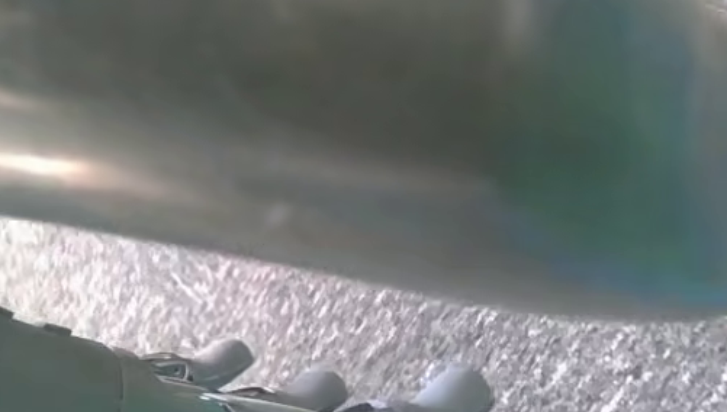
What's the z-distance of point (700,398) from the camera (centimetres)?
From the lens, point (700,398) is about 34.9 centimetres away.

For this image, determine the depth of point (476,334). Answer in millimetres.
The estimated depth of point (476,334) from the camera is 396 millimetres.

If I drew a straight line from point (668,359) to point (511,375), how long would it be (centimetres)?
The estimated distance from point (511,375) to point (668,359) is 8.6 centimetres.

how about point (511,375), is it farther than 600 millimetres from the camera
No.

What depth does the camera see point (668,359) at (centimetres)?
Point (668,359) lies at roughly 35.9 centimetres from the camera.

